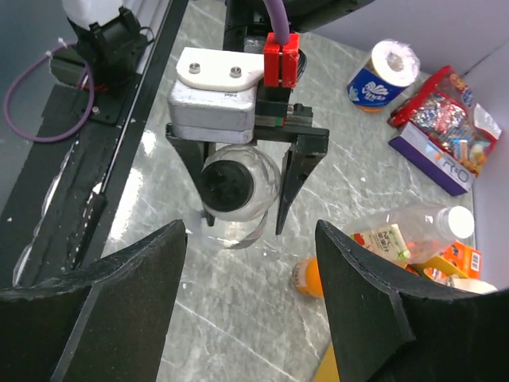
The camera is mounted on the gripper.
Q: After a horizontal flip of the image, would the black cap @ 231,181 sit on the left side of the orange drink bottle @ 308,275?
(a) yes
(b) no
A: (b)
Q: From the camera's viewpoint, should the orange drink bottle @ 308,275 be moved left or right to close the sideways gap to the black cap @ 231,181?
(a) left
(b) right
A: (a)
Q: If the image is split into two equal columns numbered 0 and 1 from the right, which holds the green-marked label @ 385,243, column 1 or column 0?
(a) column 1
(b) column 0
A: (b)
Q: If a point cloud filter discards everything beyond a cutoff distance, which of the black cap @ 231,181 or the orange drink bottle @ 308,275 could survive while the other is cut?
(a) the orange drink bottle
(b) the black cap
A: (b)
